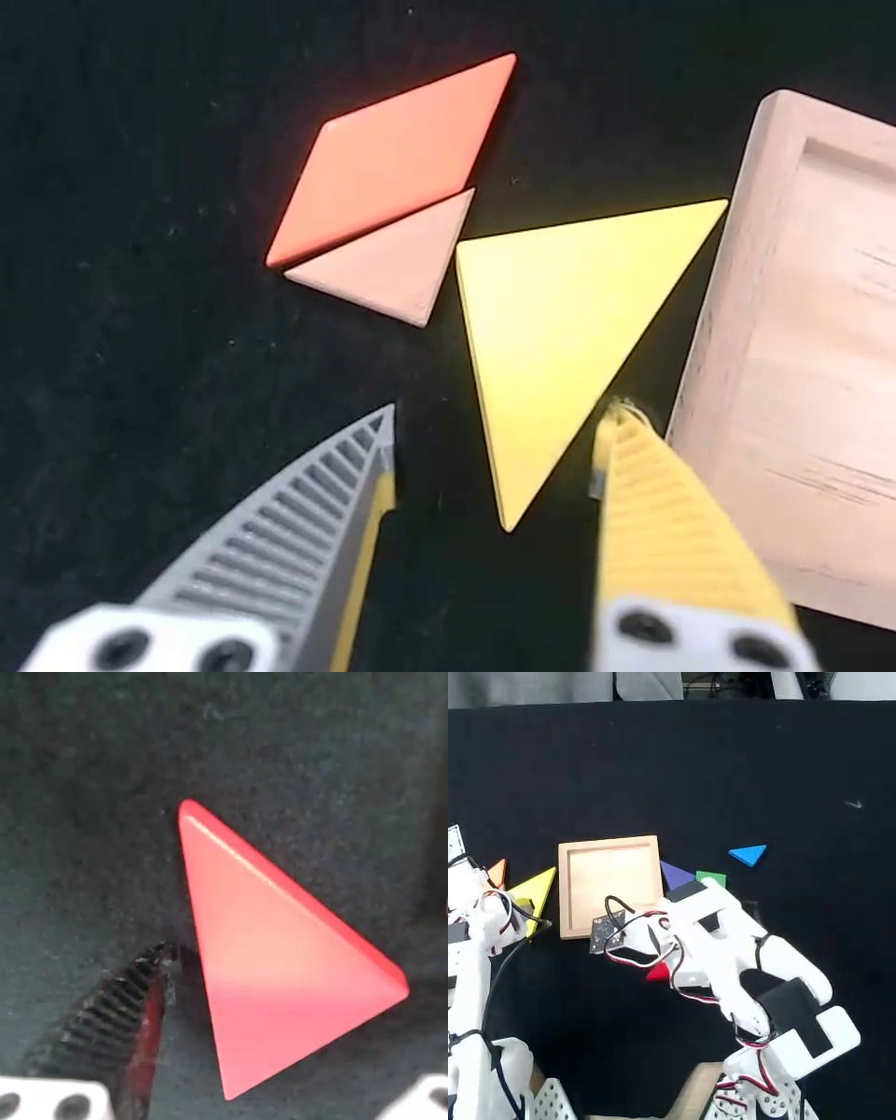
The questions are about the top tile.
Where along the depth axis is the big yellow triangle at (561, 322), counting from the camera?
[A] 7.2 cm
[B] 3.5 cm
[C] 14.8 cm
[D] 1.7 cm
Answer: C
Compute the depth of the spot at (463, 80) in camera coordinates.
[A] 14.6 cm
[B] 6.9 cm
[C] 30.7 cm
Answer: A
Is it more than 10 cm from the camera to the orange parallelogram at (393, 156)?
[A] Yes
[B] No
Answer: A
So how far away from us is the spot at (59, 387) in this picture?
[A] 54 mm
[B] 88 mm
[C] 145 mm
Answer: C
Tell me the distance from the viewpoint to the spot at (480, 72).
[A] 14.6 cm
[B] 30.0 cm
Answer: A
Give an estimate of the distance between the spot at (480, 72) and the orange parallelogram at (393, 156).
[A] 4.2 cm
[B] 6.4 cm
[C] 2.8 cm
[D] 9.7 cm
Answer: C
